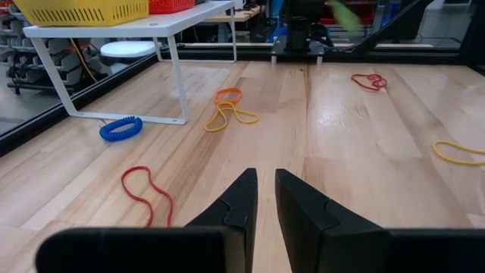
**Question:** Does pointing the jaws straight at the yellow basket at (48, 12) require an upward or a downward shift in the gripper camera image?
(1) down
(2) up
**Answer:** (2)

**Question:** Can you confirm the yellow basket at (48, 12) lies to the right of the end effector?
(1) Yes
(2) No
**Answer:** (2)

